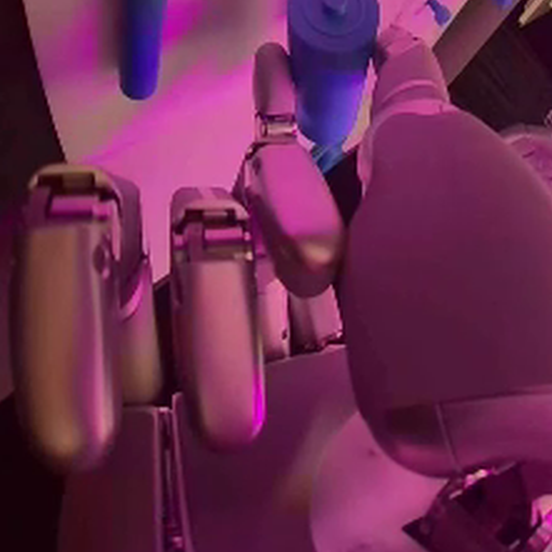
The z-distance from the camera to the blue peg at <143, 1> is 7.5cm.
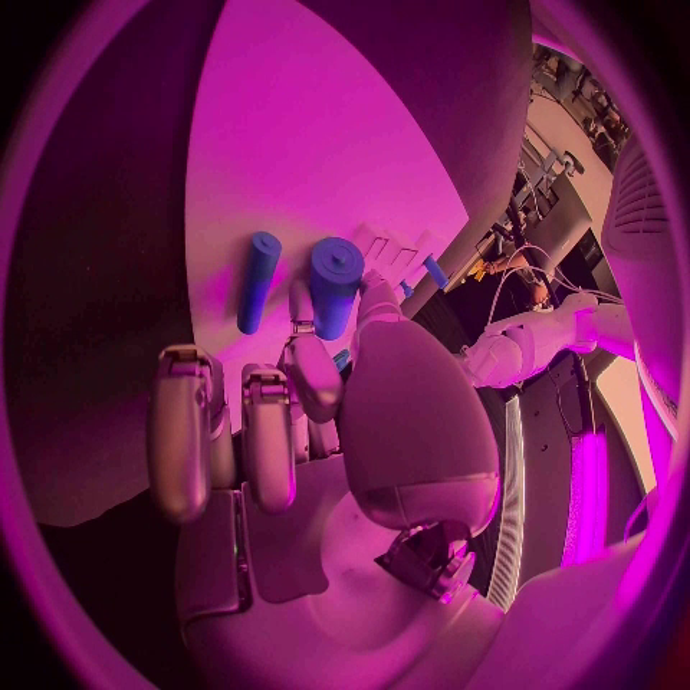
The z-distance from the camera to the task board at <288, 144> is 5.9cm.
